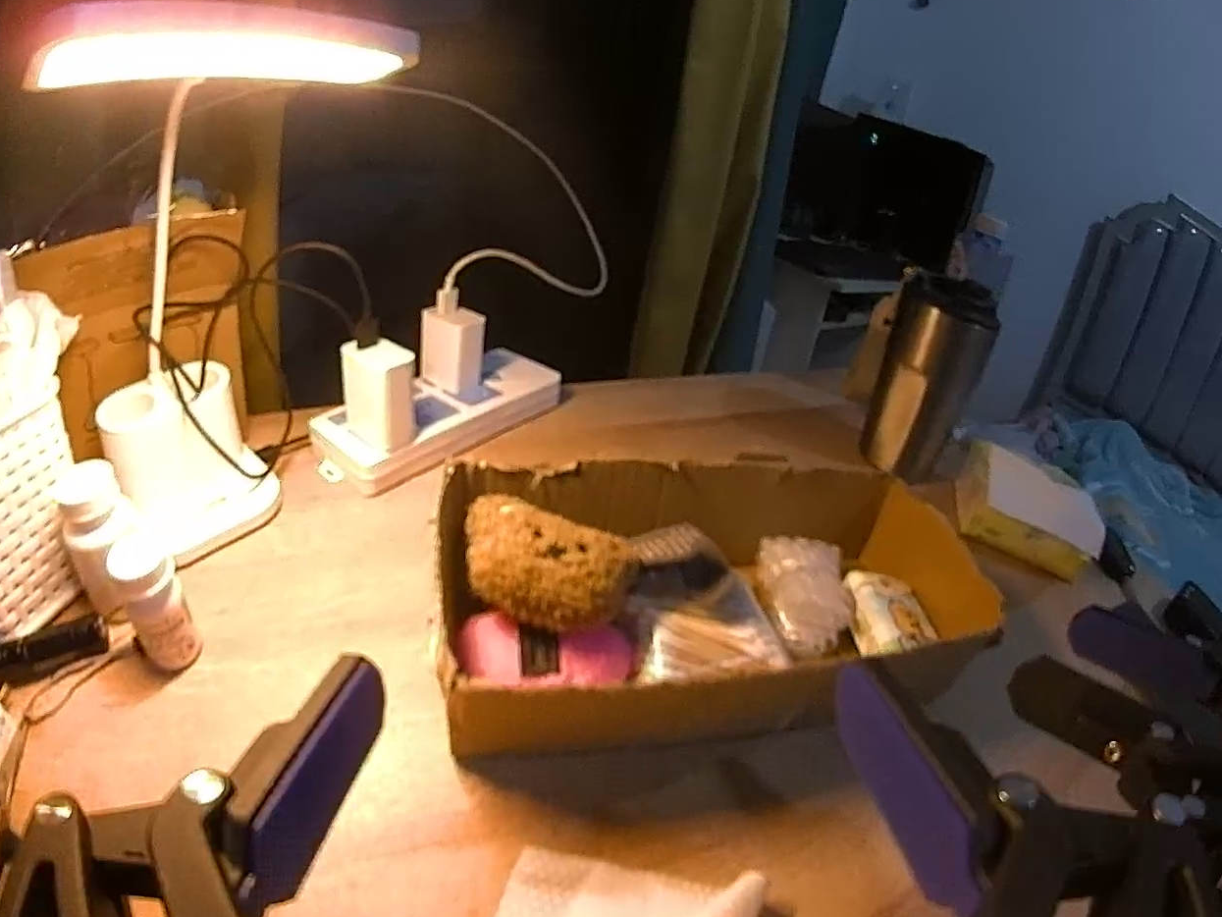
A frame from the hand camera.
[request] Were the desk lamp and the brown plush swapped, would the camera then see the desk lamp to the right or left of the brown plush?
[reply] right
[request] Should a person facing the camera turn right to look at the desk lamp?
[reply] yes
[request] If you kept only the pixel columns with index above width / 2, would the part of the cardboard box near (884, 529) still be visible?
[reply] yes
